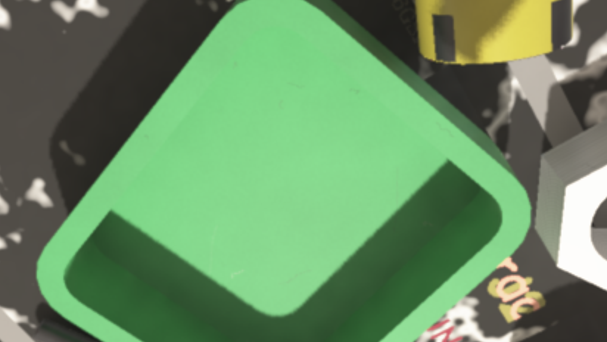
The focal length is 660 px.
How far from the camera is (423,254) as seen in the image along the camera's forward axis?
0.593 ft

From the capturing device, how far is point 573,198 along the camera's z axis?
0.514 ft

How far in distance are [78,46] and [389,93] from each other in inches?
3.16

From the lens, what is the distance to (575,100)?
0.551ft

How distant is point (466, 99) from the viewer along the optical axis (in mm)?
169

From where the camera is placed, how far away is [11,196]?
18.5 centimetres

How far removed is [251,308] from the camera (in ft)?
0.636

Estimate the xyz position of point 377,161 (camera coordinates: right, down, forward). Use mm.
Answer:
(20, -3, 173)

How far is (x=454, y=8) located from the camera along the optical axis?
13.1 cm

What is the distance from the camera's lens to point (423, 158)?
17.3 centimetres

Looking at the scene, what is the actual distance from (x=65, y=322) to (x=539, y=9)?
0.160 meters

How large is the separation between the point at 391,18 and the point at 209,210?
0.230 ft

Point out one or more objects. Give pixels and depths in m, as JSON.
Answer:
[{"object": "tray", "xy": [285, 217], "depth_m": 0.181}]

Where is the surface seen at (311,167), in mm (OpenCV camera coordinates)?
(2, -1, 175)
